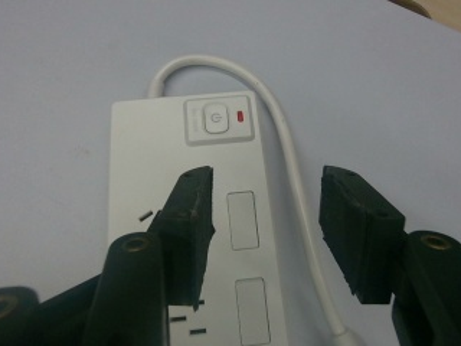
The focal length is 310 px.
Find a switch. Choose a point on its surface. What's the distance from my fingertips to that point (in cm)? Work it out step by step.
Where the fingertips would meet: at (264, 190), depth ≈ 11.2 cm
Switch: at (216, 110), depth ≈ 17.7 cm
Ahead = object depth - fingertip depth = 17.7 - 11.2 = 6.5 cm
Right of the fingertips ≈ -2.2 cm
Down from the fingertips ≈ -4.2 cm
Distance = √(ahead² + right² + down²) = √(6.5² + (-2.2)² + (-4.2)²) = 8.0 cm
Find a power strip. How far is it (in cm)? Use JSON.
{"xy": [176, 133], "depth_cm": 17.5}
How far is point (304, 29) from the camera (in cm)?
22.7
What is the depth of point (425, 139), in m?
0.202
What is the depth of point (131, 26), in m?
0.227
